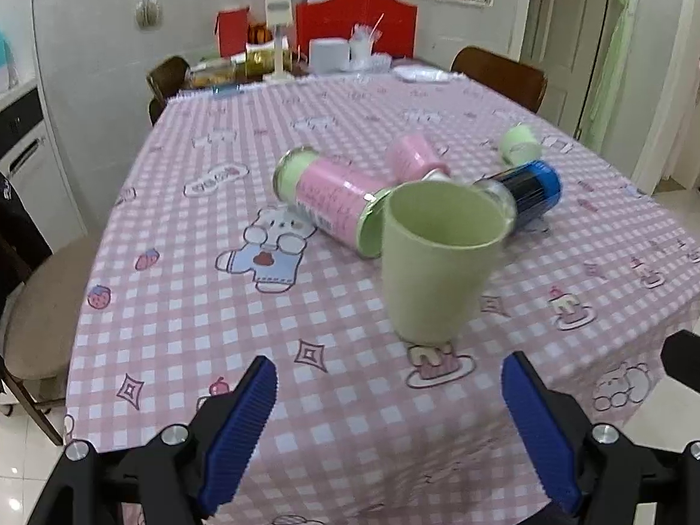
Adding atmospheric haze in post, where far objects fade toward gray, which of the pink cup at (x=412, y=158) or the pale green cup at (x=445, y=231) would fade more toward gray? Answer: the pink cup
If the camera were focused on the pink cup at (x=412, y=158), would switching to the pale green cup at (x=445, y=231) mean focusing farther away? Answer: no
